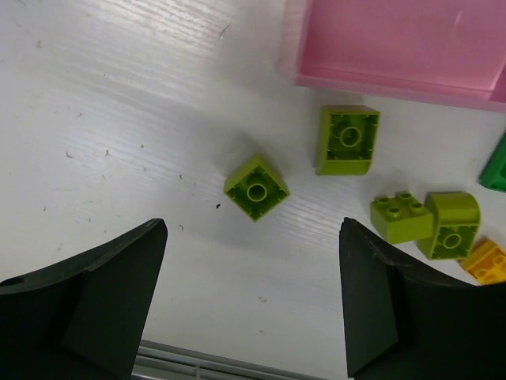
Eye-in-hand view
side-to-side offset of the pink plastic bin at (422,51) from fingertips
1. right: 11.0 cm
2. left: 11.0 cm
Answer: 1.
What's the spacing between the jaw tips and the yellow brick at (485,264)?
1. 22.1 cm
2. 72.9 cm
3. 40.1 cm
4. 132.4 cm
Answer: 1.
Moving forward 20 cm along where it's aimed, does the hand stay short of the pink plastic bin at (422,51)?
1. No
2. Yes
Answer: 1.
